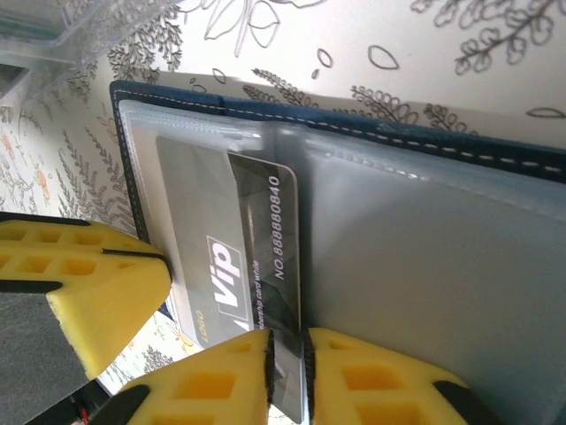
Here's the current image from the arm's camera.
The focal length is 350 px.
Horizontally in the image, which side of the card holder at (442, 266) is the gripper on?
left
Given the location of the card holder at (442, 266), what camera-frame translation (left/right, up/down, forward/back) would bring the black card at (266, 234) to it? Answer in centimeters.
3.3 centimetres to the right, 0.4 centimetres down and 2.4 centimetres back
